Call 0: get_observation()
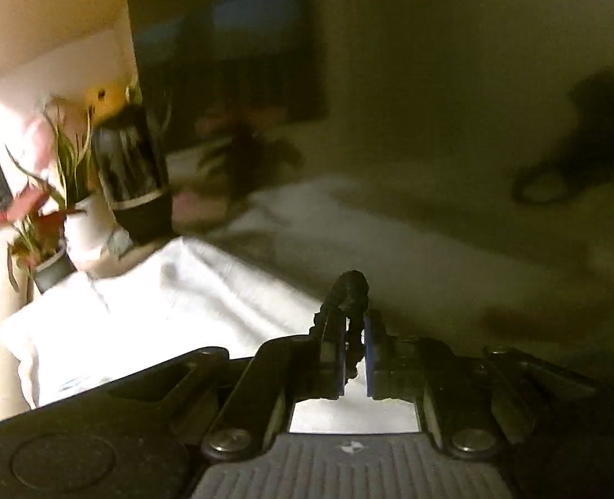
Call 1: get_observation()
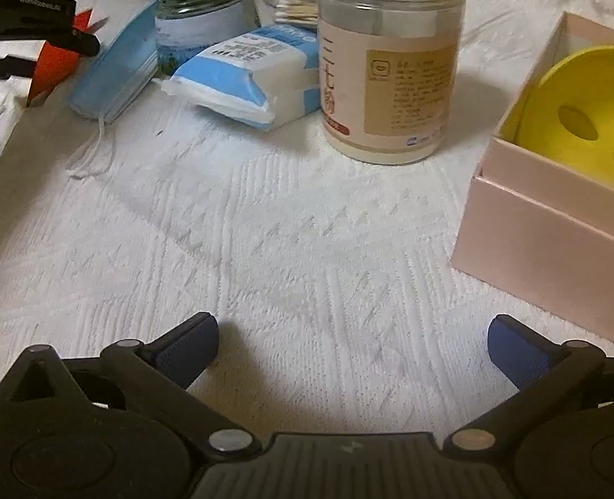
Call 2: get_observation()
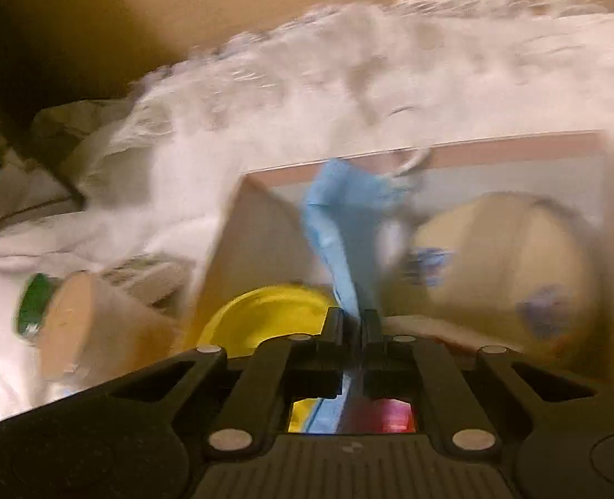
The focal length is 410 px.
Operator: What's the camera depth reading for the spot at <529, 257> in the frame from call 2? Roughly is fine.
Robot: 0.15 meters, roughly.
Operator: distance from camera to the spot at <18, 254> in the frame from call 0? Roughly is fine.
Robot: Estimated at 0.65 meters.
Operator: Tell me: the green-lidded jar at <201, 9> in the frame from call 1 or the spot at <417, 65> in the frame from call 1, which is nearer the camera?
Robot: That's the spot at <417, 65> in the frame from call 1.
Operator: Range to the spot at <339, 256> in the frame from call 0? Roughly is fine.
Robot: Estimated at 0.36 meters.
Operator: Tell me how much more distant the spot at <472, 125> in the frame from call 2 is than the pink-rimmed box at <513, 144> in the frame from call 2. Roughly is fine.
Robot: Approximately 0.08 meters.
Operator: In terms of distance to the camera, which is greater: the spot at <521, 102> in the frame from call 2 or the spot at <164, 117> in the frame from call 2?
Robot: The spot at <164, 117> in the frame from call 2 sits farther back.
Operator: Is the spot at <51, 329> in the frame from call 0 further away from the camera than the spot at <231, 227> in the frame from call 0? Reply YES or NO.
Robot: YES
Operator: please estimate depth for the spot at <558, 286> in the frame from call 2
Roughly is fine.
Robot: Maybe 0.14 meters.
